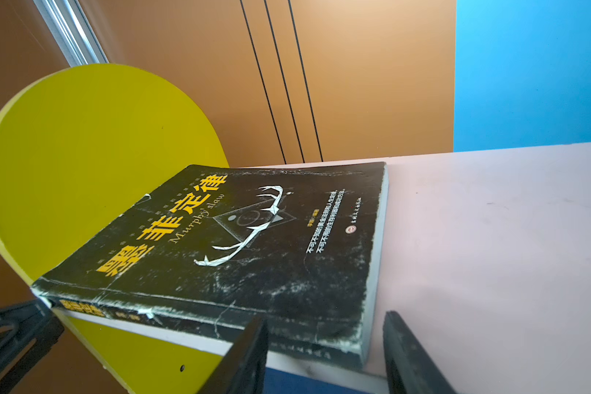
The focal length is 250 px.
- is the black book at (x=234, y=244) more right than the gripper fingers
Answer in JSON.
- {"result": false}
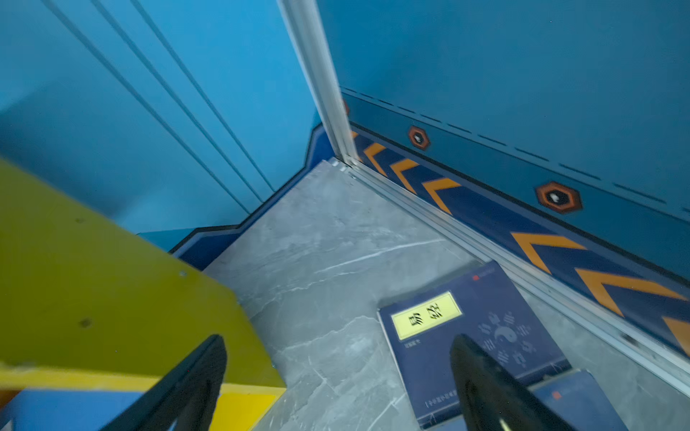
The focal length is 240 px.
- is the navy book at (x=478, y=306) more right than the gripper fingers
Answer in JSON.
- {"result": true}
